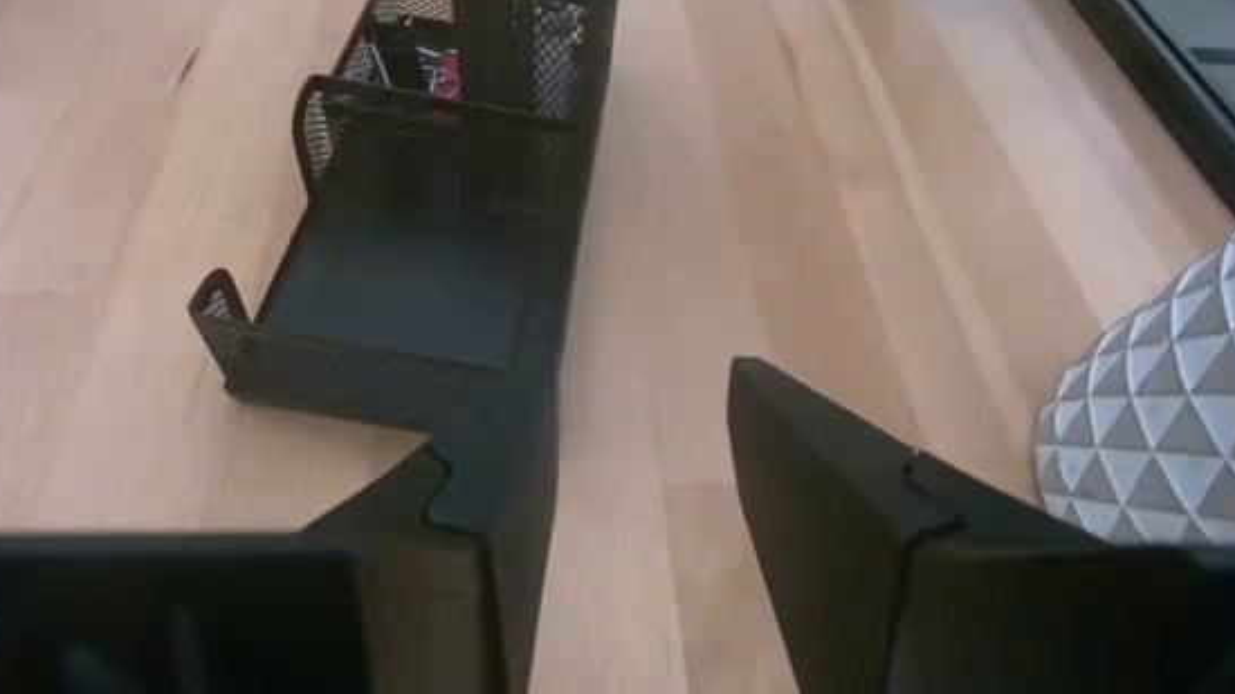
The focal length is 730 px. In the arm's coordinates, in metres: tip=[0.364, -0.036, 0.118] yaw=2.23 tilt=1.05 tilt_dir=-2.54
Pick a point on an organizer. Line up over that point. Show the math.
Organizer: pixel (430, 223)
Where the gripper would land: (569, 632)
Offset right in the image ≈ -0.056 m
Offset up in the image ≈ 0.141 m
Image right, in the arm's axes = (cos(yaw), sin(yaw)) = (cos(2.23), sin(2.23)) = (-0.612, 0.790)
Image up, in the arm's axes = (-sin(yaw), cos(yaw)) = (-0.790, -0.612)
Move = offset right × image right + offset up × image up = -0.056 × (-0.612, 0.790) + 0.141 × (-0.790, -0.612) = (-0.077, -0.131) m
Target = tip + move = (0.364, -0.036) + (-0.077, -0.131) = (0.287, -0.167) m
Distance to move = √((-0.077)² + (-0.131)²) = 0.152 m
Already lined up (within 0.02 m)? 0.152 ≥ 0.02, so no
